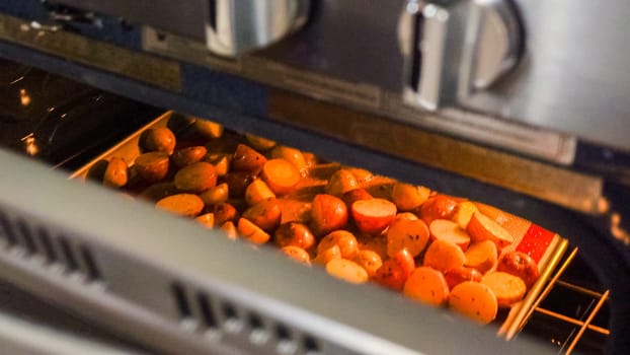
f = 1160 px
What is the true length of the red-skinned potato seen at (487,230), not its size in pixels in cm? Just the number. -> 4.5
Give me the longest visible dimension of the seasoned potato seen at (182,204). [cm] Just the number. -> 4.6
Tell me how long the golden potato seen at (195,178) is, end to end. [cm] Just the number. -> 4.3
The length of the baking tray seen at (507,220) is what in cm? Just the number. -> 43.2
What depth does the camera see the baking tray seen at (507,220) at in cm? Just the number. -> 114.5
